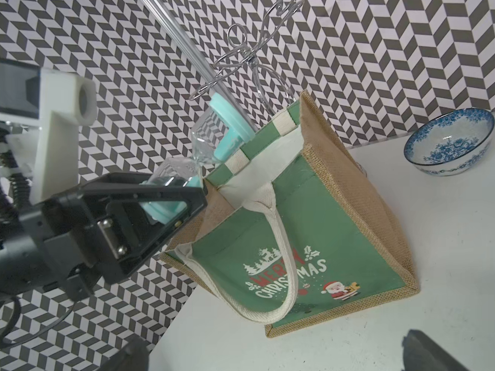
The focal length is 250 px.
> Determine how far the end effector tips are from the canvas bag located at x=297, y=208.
18.4 centimetres
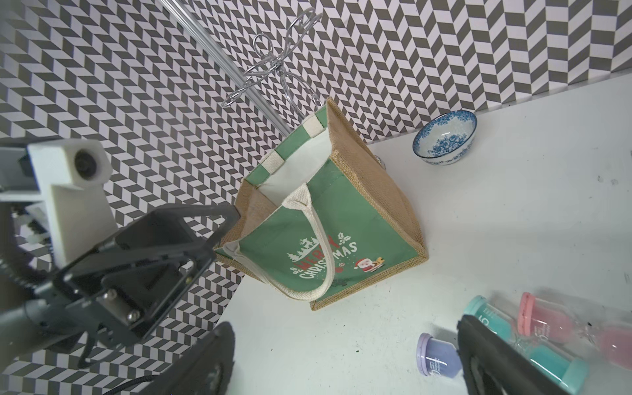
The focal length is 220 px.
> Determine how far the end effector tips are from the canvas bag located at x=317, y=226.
17.9 centimetres
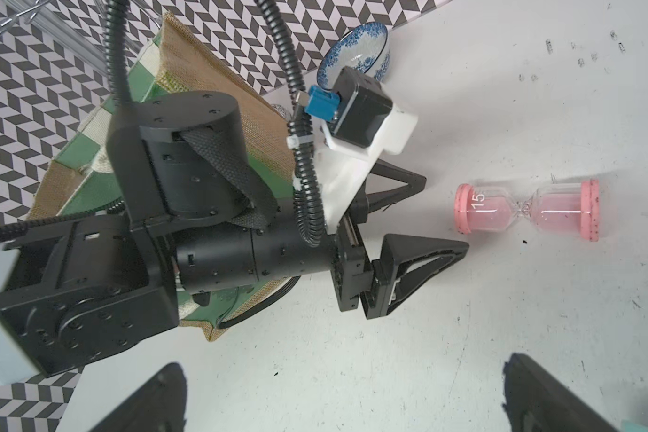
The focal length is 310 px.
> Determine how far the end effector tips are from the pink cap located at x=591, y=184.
24.3 centimetres
